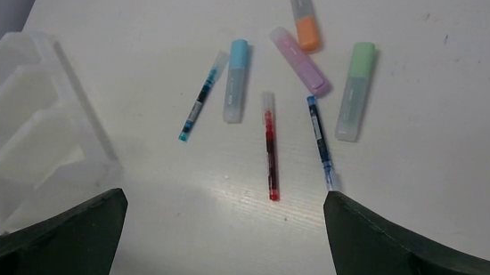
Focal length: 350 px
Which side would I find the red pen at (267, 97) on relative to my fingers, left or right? right
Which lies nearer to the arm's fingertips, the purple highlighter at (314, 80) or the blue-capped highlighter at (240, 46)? the purple highlighter
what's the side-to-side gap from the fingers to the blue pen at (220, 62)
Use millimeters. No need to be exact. left: 20 mm
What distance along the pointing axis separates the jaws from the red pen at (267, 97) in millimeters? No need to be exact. 264 mm
